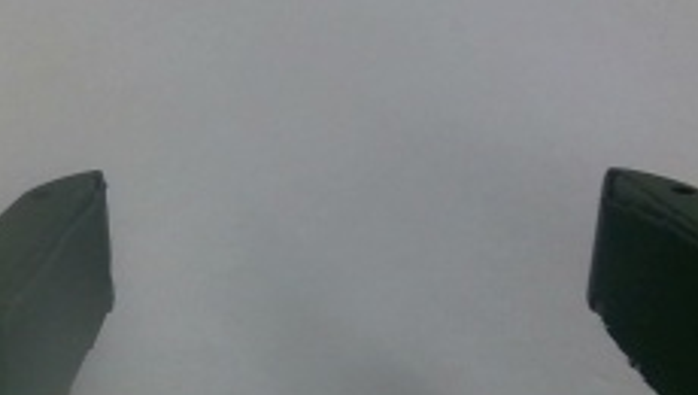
Between the point at [459, 311] and the point at [311, 59], the object deeper in the scene is the point at [311, 59].
The vector from the point at [220, 13] to the point at [244, 284] has a length of 11.1 cm.
The point at [317, 214] and the point at [125, 353] are 6.0 cm apart.
